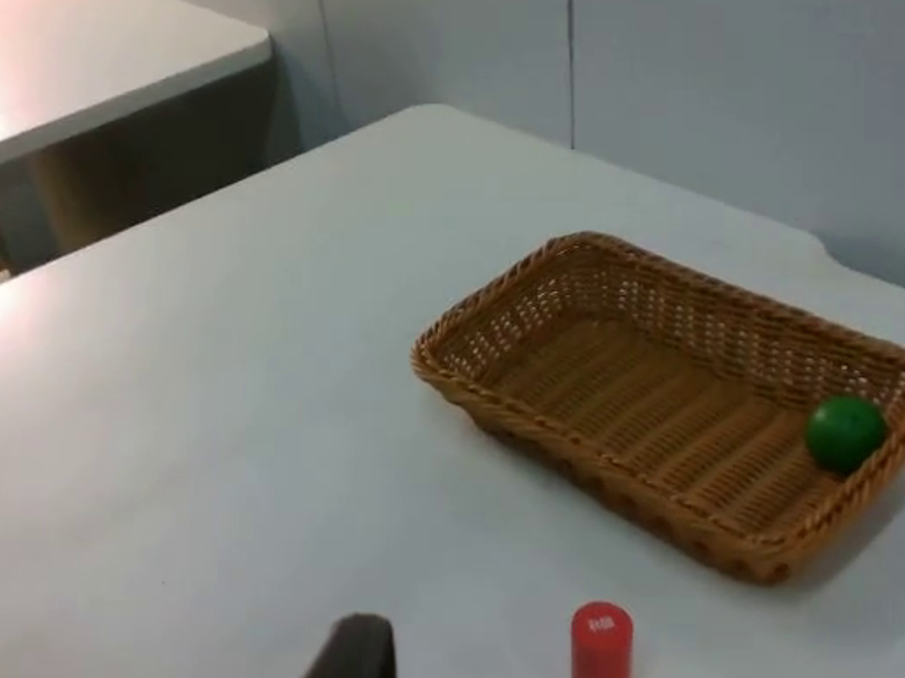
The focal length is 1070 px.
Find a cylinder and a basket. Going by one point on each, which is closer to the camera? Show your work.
Cylinder: pixel (601, 663), depth ≈ 49.7 cm
Basket: pixel (637, 485), depth ≈ 58.3 cm
Comparison: 49.7 < 58.3
Closer: cylinder
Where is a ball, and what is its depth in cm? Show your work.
Pixel: (846, 432)
Edge pixels: (816, 460), (873, 403)
Size in the image = √((873 − 816)² + (460 − 403)²) = 81 px
True size ≈ 4.5 cm
Depth = focal length × true size / size in the image = 1070 × 4.5 / 81 = 59.4 cm
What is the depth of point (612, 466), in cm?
59.6
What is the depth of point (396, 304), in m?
0.856
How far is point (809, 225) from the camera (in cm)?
89.1
